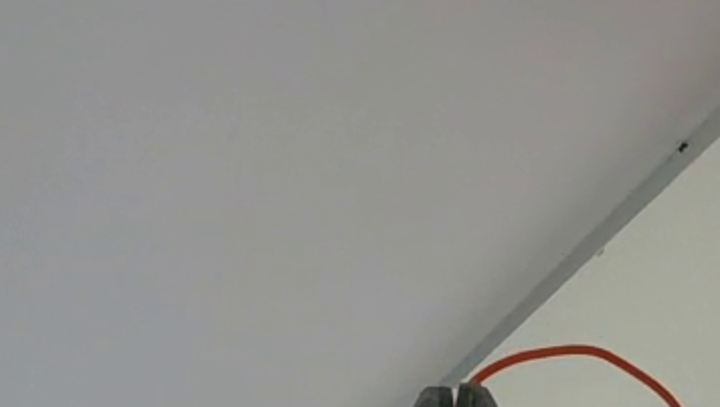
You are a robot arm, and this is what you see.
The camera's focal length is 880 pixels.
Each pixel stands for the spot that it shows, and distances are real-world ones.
| the spot at pixel [55, 35] to the spot at pixel [597, 65] dist | 262 millimeters |
| the spot at pixel [233, 96] depth | 438 millimeters |
| distance from camera to the spot at pixel [120, 389] | 666 millimeters |
